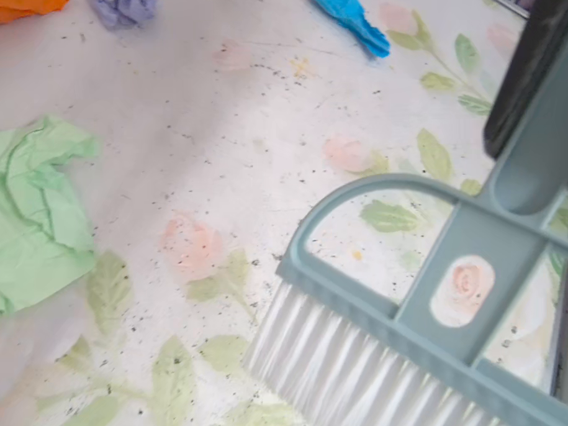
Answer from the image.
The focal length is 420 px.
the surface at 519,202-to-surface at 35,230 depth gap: 0.12 metres
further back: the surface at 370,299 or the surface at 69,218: the surface at 69,218
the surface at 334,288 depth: 0.14 metres
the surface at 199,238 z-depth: 0.29 metres
